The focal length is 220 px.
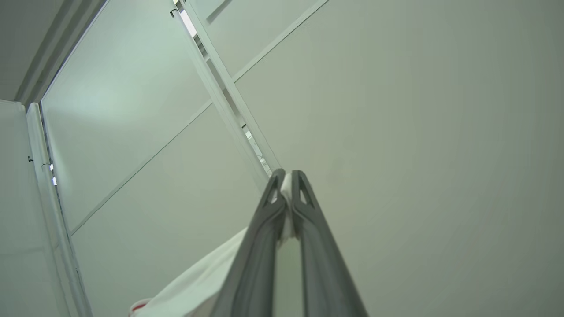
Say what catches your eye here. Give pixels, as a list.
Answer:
- white panel [170, 220]

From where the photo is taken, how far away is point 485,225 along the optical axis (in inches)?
15.51

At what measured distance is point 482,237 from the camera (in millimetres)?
395

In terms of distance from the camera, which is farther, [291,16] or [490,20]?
[291,16]

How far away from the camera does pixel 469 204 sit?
40.6cm

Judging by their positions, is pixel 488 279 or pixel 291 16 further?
pixel 291 16

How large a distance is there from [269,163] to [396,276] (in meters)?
0.374

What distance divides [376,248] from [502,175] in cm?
27.5

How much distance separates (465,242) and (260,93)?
1.826ft

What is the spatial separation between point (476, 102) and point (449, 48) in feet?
0.403

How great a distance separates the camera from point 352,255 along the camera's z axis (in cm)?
48.3

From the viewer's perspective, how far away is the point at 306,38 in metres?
0.542

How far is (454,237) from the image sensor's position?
41.3 cm

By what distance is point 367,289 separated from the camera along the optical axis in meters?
0.468

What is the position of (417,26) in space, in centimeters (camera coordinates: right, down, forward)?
(28.9, -27.8, 45.0)

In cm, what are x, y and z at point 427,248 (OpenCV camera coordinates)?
(29.5, 18.4, 42.9)

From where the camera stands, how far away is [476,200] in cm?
40.2

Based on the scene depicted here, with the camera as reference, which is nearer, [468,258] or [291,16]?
[468,258]
